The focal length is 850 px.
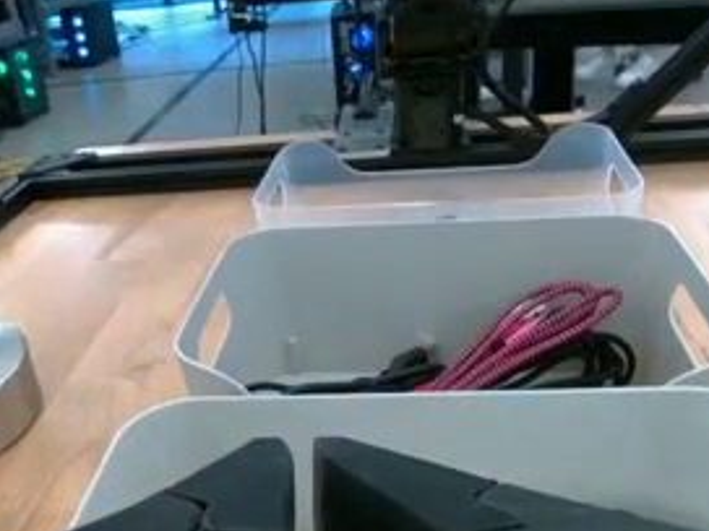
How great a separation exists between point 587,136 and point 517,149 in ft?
0.64

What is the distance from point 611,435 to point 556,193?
31.0cm

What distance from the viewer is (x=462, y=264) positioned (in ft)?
1.36

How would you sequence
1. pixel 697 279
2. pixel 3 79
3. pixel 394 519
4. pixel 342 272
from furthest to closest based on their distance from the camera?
pixel 3 79
pixel 342 272
pixel 697 279
pixel 394 519

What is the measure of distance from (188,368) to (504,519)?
25.6 centimetres

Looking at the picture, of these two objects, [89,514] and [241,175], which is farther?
[241,175]

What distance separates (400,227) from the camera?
0.41 metres

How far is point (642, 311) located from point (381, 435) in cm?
18.0

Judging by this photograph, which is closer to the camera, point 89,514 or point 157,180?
point 89,514

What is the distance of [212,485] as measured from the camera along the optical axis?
2.91 inches

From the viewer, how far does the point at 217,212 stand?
71.5 cm

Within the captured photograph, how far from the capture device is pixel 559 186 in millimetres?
563

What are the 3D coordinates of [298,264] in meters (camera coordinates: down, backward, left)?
(0.000, -0.421, 0.029)

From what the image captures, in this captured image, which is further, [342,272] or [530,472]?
[342,272]

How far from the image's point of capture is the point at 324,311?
1.413 feet

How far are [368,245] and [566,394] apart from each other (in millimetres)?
164

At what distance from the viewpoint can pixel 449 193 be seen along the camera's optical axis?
1.868ft

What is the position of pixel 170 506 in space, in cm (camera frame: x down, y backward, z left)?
(2.1, -7.2, 1.6)

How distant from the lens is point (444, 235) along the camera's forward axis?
0.41 metres

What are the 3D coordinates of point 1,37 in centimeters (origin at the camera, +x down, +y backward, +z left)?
(-117.3, -415.5, 180.6)

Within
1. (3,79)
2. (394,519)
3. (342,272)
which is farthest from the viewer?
(3,79)

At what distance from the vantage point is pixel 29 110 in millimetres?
4228

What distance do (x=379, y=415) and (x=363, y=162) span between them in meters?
0.48
